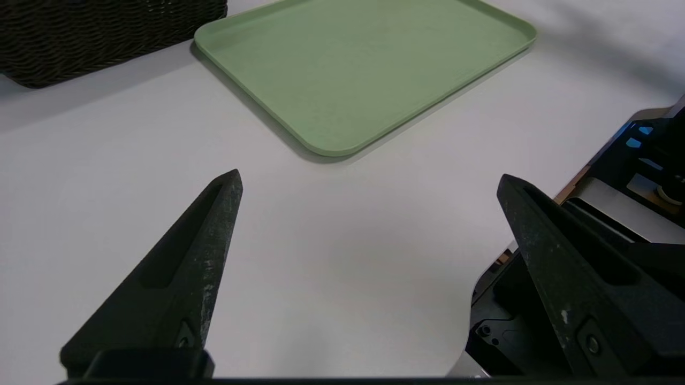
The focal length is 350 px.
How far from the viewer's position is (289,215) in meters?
0.27

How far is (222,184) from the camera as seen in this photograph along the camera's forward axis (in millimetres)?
112

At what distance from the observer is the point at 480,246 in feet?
0.87

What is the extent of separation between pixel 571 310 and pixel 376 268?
16.9 cm

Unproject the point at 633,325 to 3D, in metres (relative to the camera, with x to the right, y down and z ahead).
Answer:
(0.057, 0.025, 0.066)

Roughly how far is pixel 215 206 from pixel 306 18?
1.390ft

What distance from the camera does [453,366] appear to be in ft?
0.70

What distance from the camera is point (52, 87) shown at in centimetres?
34.8

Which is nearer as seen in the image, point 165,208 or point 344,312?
point 344,312

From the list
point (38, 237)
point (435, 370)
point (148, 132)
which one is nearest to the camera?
point (435, 370)

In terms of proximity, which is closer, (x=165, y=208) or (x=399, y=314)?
(x=399, y=314)

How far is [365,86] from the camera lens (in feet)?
1.22

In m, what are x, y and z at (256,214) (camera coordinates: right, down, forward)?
(-0.067, 0.015, 0.270)

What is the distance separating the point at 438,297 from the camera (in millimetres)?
238

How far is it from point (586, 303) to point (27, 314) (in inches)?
11.54

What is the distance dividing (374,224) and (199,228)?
0.19 metres

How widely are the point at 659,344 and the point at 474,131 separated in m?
0.30

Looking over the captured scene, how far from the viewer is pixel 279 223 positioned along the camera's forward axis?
0.27 metres

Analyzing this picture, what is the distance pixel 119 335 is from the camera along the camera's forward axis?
0.06m

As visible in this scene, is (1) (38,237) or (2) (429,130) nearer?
(1) (38,237)

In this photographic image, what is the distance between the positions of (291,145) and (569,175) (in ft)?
0.84

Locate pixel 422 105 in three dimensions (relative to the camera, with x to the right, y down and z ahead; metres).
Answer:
(0.084, -0.094, 0.358)

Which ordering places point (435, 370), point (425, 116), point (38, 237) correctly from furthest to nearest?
point (425, 116) → point (38, 237) → point (435, 370)
